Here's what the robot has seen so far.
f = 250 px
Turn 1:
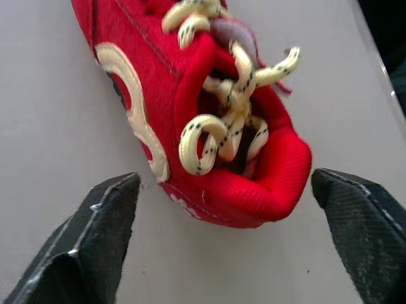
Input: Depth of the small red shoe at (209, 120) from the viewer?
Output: Looks like 7.8cm.
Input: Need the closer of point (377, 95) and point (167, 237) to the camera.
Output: Pretty sure it's point (167, 237).
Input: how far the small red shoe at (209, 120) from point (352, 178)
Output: I'd say 5.1cm.
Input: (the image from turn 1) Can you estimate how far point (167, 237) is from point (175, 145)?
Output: Roughly 5.4cm in a straight line.
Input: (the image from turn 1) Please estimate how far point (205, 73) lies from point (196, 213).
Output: 5.6cm
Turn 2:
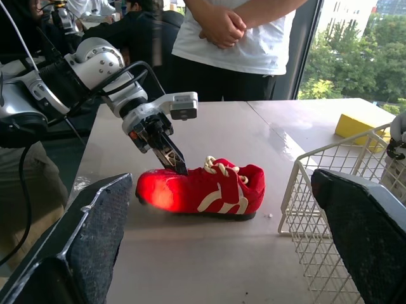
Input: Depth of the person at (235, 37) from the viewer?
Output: Somewhere near 63.2cm.
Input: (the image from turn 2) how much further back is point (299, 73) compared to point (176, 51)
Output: Just about 54.3cm.
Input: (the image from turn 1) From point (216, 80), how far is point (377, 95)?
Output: Roughly 18.5cm in a straight line.
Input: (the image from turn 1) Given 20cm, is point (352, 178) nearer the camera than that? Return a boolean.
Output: True
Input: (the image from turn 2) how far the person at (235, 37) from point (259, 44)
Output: Around 11.9cm.
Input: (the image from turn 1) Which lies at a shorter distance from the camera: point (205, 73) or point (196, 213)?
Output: Should be point (205, 73).
